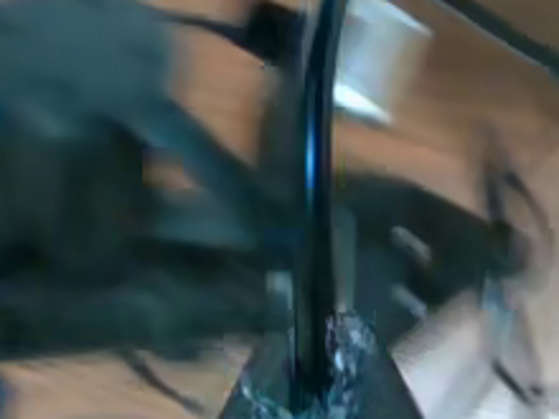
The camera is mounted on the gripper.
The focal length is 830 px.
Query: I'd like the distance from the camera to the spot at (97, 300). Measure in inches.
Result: 9.1in.
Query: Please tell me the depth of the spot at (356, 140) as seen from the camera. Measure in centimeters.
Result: 51.4cm.
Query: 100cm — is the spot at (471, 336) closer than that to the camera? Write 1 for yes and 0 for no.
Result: 1
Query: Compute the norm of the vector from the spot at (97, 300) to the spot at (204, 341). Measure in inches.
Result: 1.5in.
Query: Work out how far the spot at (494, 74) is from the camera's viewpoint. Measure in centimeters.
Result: 47.9cm.
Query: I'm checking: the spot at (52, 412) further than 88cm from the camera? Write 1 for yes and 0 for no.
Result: 0
